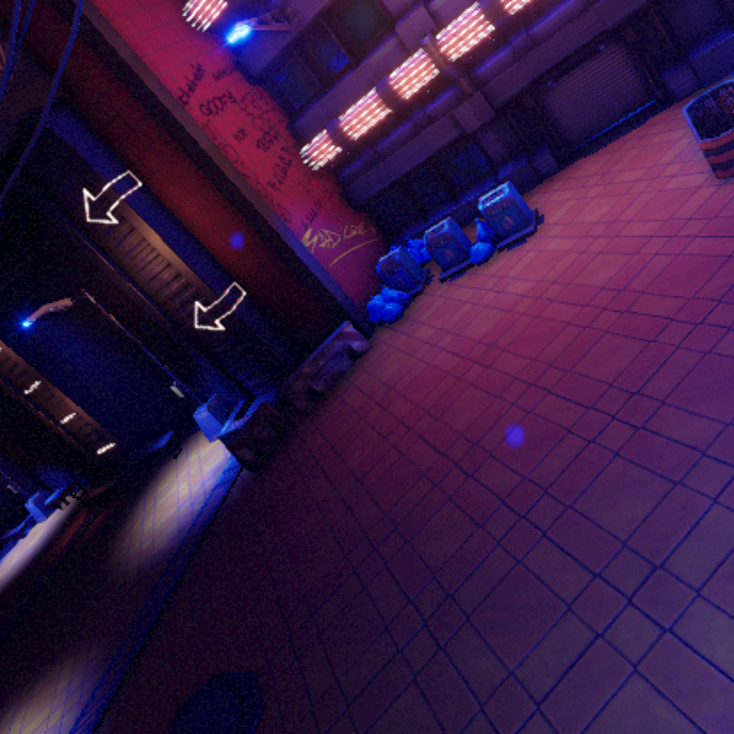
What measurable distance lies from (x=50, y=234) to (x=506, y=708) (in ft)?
53.5

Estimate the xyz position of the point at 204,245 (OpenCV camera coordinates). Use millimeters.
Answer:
(-4361, -3304, 14940)

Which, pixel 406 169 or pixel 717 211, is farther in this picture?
pixel 406 169

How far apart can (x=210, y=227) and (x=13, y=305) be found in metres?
8.87

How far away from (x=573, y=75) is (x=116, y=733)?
55.3ft

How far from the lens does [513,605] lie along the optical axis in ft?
21.6

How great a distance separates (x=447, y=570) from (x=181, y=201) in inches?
440

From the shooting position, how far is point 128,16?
12.7 meters

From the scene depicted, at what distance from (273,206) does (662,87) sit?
32.6ft

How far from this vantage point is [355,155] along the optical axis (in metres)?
16.6

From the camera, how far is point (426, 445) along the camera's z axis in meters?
9.90

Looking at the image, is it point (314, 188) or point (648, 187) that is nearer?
point (648, 187)

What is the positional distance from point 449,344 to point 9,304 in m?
15.3

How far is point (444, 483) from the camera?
8876 millimetres

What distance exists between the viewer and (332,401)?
13.9 meters

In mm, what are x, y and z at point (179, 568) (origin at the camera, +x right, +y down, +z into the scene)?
(-4073, 4317, 12630)

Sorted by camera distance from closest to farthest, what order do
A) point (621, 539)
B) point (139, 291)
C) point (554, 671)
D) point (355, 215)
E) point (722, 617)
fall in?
point (722, 617) → point (554, 671) → point (621, 539) → point (139, 291) → point (355, 215)

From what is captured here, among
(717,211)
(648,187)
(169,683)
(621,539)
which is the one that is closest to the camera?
(621,539)

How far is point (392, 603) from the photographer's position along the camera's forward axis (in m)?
7.81

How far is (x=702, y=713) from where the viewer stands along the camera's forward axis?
476cm

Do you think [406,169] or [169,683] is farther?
[406,169]

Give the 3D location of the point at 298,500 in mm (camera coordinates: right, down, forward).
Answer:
(-1361, 2606, 11466)

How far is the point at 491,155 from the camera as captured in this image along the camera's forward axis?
611 inches
